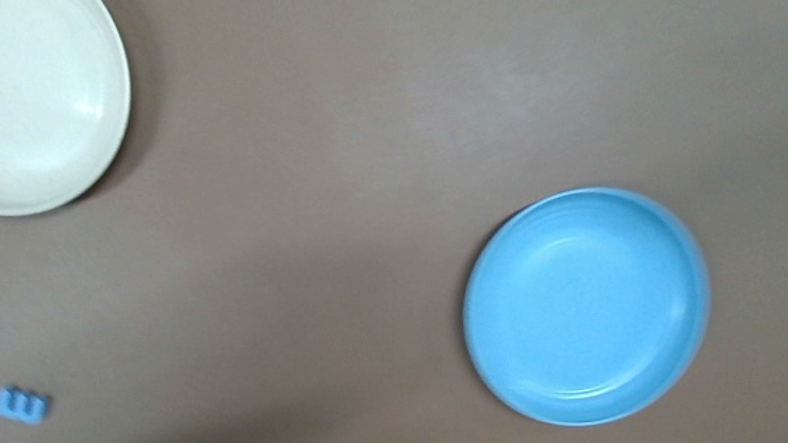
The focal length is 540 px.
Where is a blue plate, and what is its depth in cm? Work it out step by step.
Location: (589, 293)
Opposite edges: (465, 306), (709, 306)
Size in the image = 709 - 465 = 244 px
Real size ~ 19.9 cm
Depth = focal length * real size / size in the image = 540 * 19.9 / 244 = 44.0 cm
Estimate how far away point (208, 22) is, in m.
0.408
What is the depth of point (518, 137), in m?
0.432
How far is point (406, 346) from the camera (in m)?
0.462
